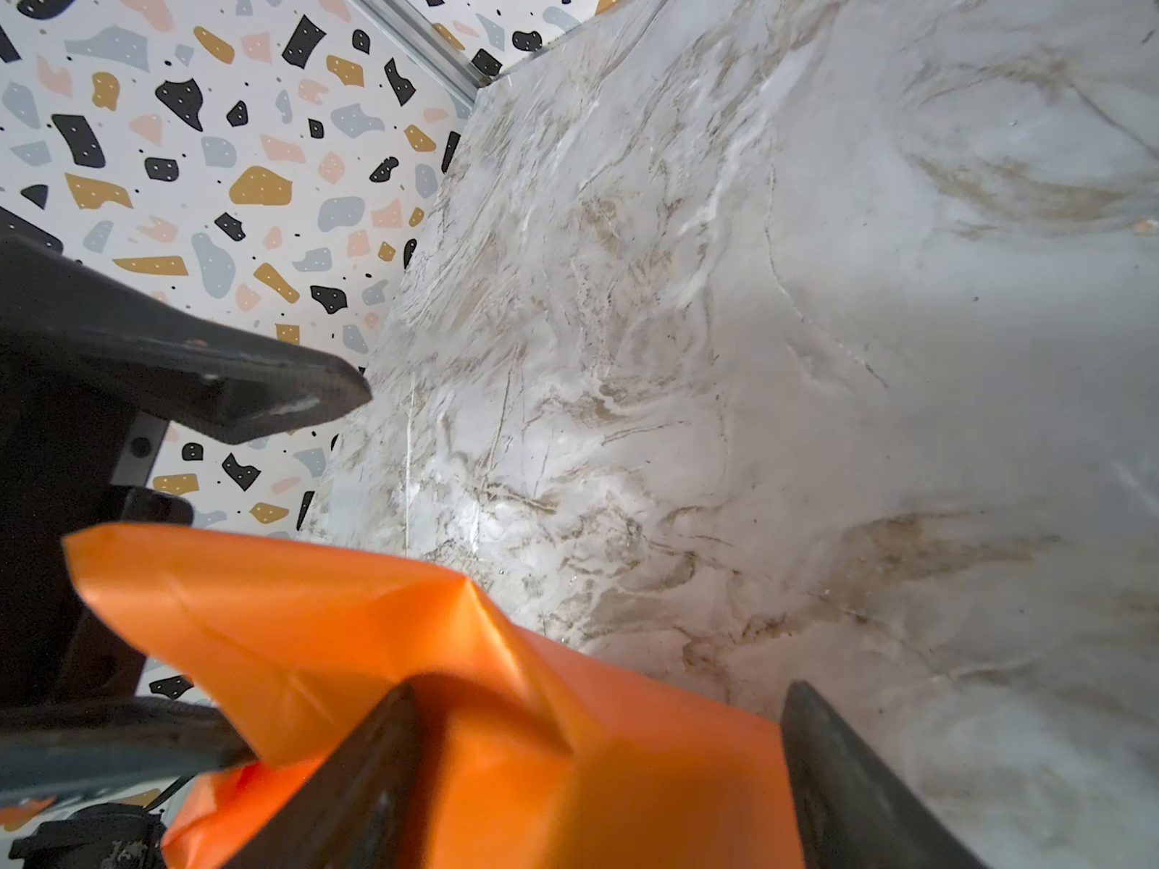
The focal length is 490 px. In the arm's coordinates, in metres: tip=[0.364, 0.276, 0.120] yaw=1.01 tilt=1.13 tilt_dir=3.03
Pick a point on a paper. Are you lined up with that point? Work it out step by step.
Paper: pixel (595, 791)
Spot straight below the gripper: (604, 708)
Offset right in the picture ≈ 0.011 m
Offset up in the picture ≈ -0.011 m
Picture right, in the arm's axes = (cos(yaw), sin(yaw)) = (cos(1.01), sin(1.01)) = (0.532, 0.847)
Picture up, in the arm's axes = (-sin(yaw), cos(yaw)) = (-0.847, 0.532)
Move = offset right * picture right + offset up * picture up = 0.011 * (0.532, 0.847) + (-0.011) * (-0.847, 0.532) = (0.015, 0.003) m
New position = tip + move = (0.364, 0.276) + (0.015, 0.003) = (0.379, 0.279) m
Length of the move = sqrt(0.015^2 + 0.003^2) = 0.015 m
Lined up (within 0.02 m)? 0.015 < 0.02, so yes
